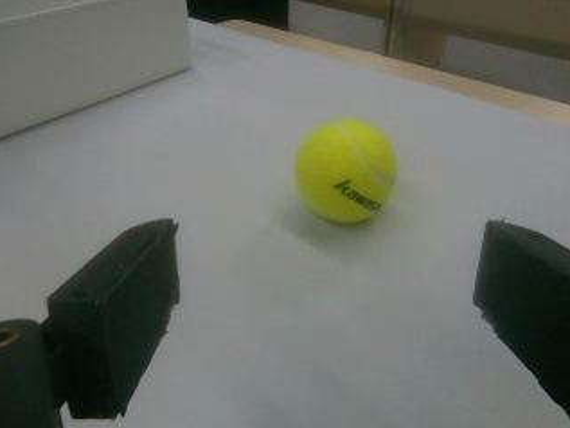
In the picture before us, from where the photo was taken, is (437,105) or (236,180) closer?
(236,180)

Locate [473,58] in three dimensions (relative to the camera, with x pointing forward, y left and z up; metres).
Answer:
(2.067, -1.012, 0.834)

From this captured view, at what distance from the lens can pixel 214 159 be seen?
0.334 m

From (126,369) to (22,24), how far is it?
380 mm

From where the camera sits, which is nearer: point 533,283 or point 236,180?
point 533,283

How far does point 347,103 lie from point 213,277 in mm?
247

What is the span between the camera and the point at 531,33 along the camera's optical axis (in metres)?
1.316

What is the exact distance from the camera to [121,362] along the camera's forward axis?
0.068 meters

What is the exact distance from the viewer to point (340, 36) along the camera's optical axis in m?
2.604

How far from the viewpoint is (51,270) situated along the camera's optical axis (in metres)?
0.249

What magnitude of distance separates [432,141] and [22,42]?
370 millimetres

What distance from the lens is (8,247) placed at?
0.870 feet

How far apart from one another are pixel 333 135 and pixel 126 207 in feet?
0.535

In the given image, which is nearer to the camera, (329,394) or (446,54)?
(329,394)

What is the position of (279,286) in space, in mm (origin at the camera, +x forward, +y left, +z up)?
(234, 3, -43)

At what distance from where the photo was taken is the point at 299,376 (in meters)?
0.193

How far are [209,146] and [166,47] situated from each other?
0.172m

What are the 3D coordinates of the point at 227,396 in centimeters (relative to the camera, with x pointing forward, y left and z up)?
(18.7, 2.8, -8.8)

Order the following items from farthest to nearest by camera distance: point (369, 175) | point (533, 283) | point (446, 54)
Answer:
point (446, 54) → point (369, 175) → point (533, 283)

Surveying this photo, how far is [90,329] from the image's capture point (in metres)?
0.063

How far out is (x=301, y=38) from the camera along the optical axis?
620 millimetres

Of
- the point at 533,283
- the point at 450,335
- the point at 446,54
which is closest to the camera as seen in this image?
the point at 533,283

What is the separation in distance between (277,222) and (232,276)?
0.054 m
